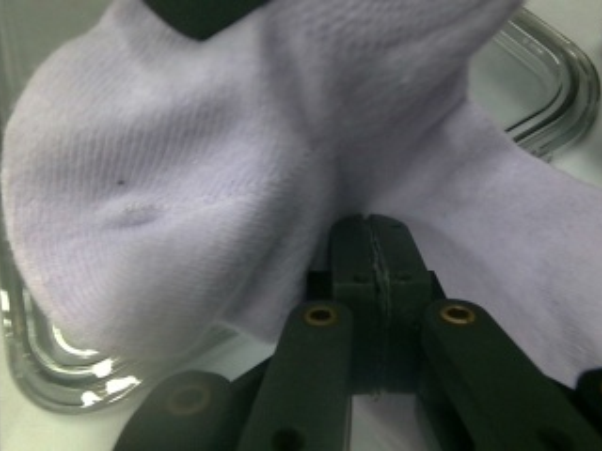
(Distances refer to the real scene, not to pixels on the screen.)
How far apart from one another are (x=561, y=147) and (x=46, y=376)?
0.166 meters

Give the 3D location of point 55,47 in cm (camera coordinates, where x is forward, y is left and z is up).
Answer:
(20.6, 11.9, 8.6)

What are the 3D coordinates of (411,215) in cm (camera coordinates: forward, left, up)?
(9.4, -2.6, 0.2)

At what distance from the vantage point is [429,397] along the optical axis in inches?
2.41

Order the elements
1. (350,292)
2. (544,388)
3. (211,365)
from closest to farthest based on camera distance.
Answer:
(544,388) → (350,292) → (211,365)

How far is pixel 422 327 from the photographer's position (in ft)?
0.197

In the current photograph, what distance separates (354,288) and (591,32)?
0.141 metres

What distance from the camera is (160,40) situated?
6.3cm

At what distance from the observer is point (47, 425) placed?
11.8 cm

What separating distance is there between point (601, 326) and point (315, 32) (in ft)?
0.246

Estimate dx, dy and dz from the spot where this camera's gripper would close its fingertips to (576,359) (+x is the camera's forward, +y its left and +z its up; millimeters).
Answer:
(-37, -36, -20)

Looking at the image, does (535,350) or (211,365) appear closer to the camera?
(535,350)

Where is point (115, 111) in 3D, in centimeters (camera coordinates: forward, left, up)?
(7.1, 3.1, 1.9)

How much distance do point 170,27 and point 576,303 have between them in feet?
0.291

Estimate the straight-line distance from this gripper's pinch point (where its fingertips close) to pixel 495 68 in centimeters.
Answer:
8.4

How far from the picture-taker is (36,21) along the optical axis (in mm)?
222

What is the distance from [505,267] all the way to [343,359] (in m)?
0.052

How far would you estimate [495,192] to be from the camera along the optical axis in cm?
9.2

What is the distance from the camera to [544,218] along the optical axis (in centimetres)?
8.7

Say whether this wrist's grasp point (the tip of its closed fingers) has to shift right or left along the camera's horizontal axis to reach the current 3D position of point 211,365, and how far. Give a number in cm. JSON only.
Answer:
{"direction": "left", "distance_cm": 4.1}

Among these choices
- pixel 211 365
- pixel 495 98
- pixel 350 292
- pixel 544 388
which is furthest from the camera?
pixel 495 98

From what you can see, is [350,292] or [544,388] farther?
[350,292]

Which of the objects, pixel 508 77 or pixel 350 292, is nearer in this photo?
pixel 350 292

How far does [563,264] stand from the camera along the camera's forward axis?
0.082m

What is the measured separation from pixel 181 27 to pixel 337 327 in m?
0.050

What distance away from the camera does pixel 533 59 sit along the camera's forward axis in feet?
0.443

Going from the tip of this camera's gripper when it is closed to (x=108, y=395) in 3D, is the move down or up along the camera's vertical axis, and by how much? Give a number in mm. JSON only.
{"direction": "down", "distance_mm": 41}
